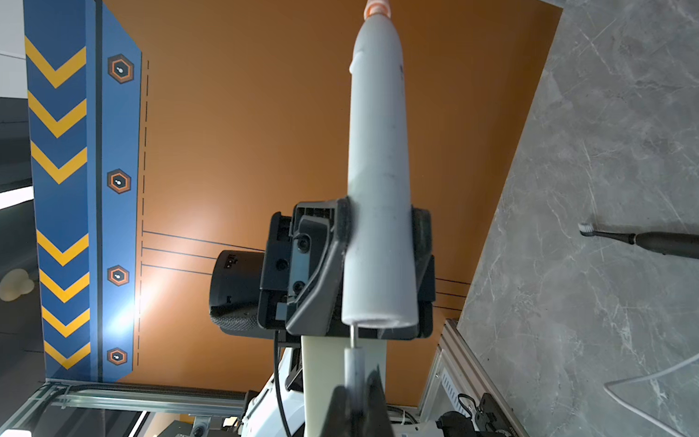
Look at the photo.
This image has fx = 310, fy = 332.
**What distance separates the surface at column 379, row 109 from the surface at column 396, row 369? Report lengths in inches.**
33.4 in

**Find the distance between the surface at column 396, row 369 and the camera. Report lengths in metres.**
0.846 m

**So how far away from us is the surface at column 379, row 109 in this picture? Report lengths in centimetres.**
12.2 cm

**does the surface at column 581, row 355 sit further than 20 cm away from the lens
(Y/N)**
Y

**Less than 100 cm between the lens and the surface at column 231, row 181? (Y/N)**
Y

